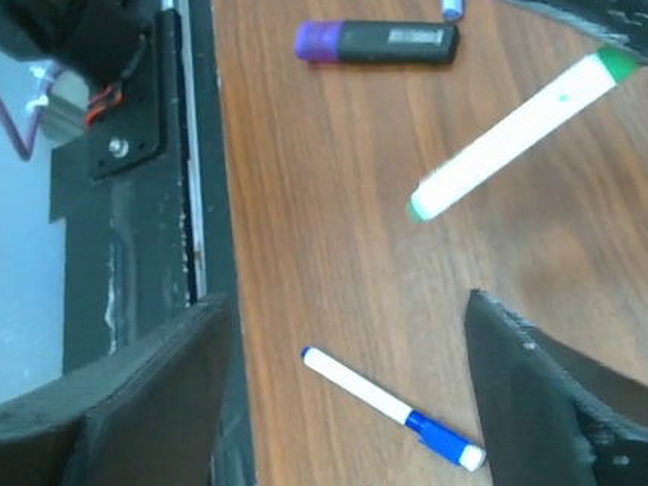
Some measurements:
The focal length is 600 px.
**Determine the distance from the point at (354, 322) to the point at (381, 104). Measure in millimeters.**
A string stretched from the point at (354, 322) to the point at (381, 104) would measure 132 millimeters.

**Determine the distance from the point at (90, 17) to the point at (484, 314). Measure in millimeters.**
A string stretched from the point at (90, 17) to the point at (484, 314) would measure 390 millimeters.

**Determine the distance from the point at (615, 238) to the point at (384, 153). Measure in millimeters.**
A string stretched from the point at (615, 238) to the point at (384, 153) would measure 136 millimeters.

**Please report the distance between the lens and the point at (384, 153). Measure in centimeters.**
The depth of the point at (384, 153) is 35.0 centimeters.

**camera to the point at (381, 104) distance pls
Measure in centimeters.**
The distance between the lens and the point at (381, 104) is 36.0 centimeters.

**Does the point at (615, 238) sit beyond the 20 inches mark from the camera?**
No

